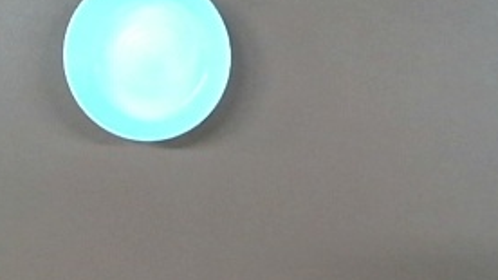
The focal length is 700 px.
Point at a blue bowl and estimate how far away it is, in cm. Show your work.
Location: (148, 56)
Edge pixels: (64, 56), (231, 56)
Span in the image = 231 − 64 = 167 px
True span ≈ 12.2 cm
Depth = focal length × true span / span in the image = 700 × 12.2 / 167 = 51.1 cm
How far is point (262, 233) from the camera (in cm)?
55.5
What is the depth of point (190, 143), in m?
0.55
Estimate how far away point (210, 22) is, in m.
0.51
